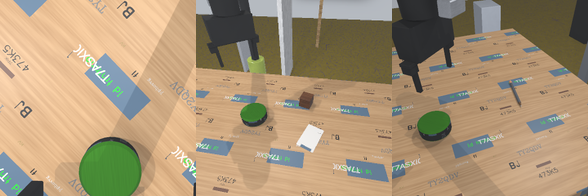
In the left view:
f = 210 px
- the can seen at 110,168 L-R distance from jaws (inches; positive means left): +0.5
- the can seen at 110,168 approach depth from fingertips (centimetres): 15.2
